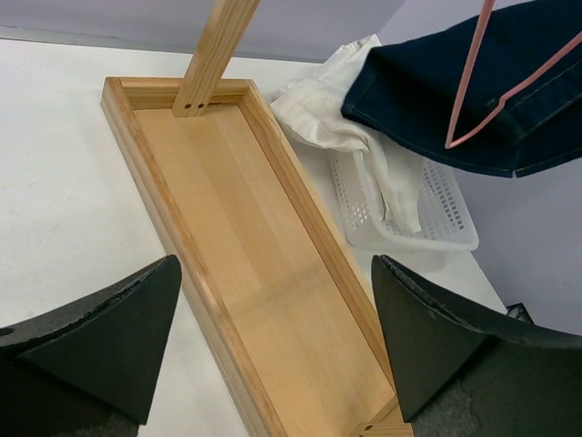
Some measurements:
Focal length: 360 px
Q: The spot at pixel x=51, y=388 closer than 30 mm to the lens? (yes/no)
A: no
Q: Can you tell how far the spot at pixel x=194, y=117 is from the camera in mm? A rough figure will do.
A: ~556 mm
Q: Distance from the spot at pixel x=555, y=217 to the spot at pixel x=295, y=175 in mm? A rough figure will do.
A: ~568 mm
Q: Not the pixel distance, the real one: how far is the spot at pixel x=536, y=238 from the spot at pixel x=51, y=388 in mm? A rough figure will do.
A: ~905 mm
Q: Distance of the spot at pixel x=90, y=357 from the lens in mm? A rough figure will do.
A: ~82 mm
